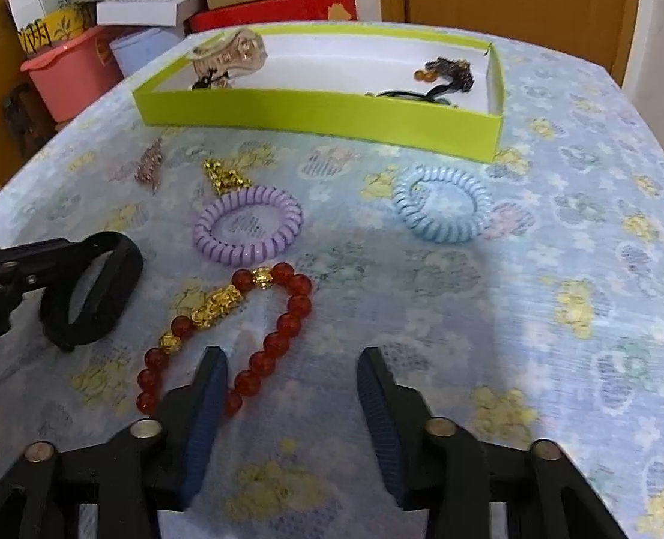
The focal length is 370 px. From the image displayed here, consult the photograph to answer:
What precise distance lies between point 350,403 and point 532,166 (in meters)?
0.18

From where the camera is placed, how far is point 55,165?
0.838ft

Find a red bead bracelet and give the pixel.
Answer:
[292,307]

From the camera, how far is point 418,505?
6.7 centimetres

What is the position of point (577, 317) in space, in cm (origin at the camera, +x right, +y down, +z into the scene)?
(11.0, 2.1, 13.8)

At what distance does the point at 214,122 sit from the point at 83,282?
0.491 feet

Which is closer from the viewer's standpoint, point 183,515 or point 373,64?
point 183,515

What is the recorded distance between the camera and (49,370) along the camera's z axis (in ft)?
0.44

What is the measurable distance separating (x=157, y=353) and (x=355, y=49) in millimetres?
312

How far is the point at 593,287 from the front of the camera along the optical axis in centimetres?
14.6

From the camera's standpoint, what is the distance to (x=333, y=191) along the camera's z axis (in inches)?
7.63

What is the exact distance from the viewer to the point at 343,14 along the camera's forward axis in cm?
71.8

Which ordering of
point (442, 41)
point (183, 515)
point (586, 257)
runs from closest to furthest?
point (183, 515), point (586, 257), point (442, 41)

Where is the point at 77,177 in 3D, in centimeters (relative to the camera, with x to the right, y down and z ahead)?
(-19.9, -7.3, 23.5)

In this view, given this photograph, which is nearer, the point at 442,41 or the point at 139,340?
the point at 139,340

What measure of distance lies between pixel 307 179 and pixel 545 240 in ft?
0.43

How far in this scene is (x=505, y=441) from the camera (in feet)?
0.36

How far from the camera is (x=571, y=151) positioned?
0.691 feet
